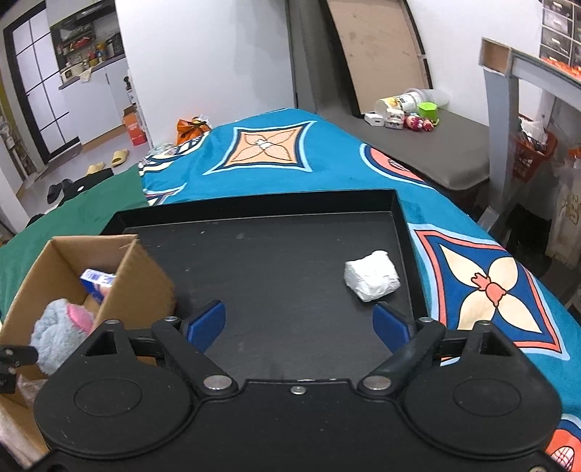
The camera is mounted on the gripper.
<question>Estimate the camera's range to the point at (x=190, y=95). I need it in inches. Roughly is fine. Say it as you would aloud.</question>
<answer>Fifty inches</answer>
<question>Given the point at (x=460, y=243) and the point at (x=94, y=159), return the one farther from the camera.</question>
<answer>The point at (x=94, y=159)</answer>
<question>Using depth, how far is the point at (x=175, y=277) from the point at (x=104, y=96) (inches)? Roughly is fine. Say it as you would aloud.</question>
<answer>One hundred two inches</answer>
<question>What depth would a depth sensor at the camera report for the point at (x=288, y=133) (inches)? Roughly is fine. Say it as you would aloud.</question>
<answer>Twenty inches</answer>
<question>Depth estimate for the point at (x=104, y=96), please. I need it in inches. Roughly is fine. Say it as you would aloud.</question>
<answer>Sixty-nine inches</answer>
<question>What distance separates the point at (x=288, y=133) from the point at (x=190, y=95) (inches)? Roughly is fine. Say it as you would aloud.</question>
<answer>Forty-four inches</answer>
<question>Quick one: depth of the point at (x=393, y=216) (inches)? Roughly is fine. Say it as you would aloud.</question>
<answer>Twelve inches</answer>
